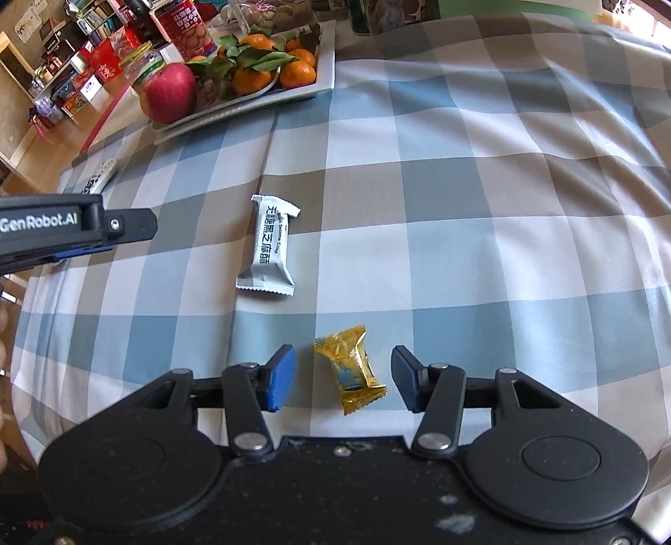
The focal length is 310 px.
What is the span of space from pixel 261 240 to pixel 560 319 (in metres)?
0.21

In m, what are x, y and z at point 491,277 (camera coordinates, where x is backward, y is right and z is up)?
(-0.192, 0.098, -0.002)

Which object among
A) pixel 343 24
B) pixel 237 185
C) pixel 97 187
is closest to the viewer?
pixel 237 185

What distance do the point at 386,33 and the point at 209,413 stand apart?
42.8cm

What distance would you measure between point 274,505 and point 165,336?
236 millimetres

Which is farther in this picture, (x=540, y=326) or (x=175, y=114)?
(x=175, y=114)

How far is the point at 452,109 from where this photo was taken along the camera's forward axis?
0.26 meters

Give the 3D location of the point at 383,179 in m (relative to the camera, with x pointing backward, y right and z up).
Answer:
(-0.241, 0.031, 0.076)

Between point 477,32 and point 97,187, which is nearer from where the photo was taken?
point 477,32

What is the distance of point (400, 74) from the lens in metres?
0.29

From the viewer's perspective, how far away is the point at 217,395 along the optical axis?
8.3 centimetres

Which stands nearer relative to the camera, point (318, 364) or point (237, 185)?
point (318, 364)

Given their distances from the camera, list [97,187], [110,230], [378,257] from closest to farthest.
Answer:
[110,230], [378,257], [97,187]

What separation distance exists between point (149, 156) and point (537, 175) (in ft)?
1.50

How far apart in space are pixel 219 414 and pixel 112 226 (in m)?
0.14

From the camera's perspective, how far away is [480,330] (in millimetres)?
180

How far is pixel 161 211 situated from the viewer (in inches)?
11.53

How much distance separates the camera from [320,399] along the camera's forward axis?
0.608 ft

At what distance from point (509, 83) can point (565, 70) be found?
0.280 ft

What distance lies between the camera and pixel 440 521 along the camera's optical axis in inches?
1.43

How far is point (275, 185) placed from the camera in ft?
0.86

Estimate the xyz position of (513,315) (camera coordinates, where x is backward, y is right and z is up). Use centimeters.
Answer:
(-17.8, 10.8, -2.6)

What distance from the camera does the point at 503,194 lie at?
213 millimetres
